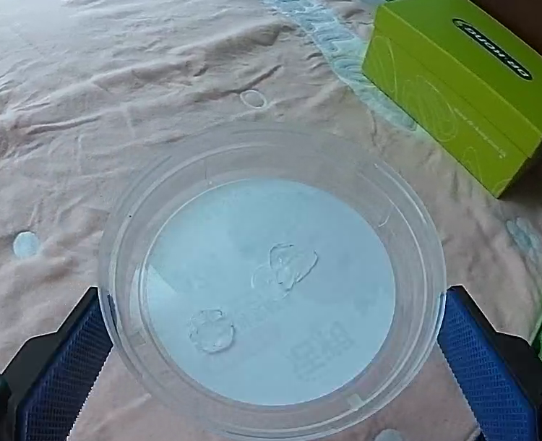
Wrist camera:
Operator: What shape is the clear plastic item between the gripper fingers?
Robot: Round
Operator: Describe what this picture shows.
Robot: A clear plastic container or lid sits on wrinkled, pale pink fabric between two blue and black gripper fingers, with a green box at the upper right.
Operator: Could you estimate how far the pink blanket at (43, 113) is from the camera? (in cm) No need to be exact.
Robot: 32 centimeters.
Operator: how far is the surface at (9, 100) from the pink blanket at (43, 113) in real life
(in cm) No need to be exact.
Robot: 4 centimeters.
